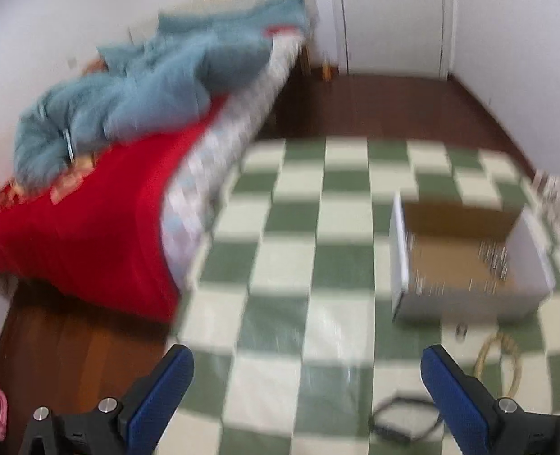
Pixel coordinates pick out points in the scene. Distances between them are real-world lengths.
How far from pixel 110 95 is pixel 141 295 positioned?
22.12 inches

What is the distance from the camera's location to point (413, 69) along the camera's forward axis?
1.857 m

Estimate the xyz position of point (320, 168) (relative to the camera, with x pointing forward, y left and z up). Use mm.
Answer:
(458, -68, 101)

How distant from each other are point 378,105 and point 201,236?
1523 millimetres

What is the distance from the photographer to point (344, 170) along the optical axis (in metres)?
0.445

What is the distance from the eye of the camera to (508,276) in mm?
262

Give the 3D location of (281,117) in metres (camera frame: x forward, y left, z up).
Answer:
(1.584, 0.003, 0.670)

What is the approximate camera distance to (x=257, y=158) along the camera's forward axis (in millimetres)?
516

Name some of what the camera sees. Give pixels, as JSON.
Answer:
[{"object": "black band", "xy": [405, 419]}, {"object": "bracelet", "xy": [500, 365]}]

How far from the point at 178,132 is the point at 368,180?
42.0cm

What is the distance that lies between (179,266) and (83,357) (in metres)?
0.797

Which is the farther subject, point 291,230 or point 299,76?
point 299,76

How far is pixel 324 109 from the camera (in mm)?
1573

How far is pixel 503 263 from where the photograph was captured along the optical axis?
0.275 m

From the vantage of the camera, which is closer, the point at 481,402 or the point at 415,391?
the point at 481,402

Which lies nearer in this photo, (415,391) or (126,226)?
(415,391)

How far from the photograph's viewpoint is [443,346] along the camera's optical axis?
0.235 m

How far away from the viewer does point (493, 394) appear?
182 millimetres
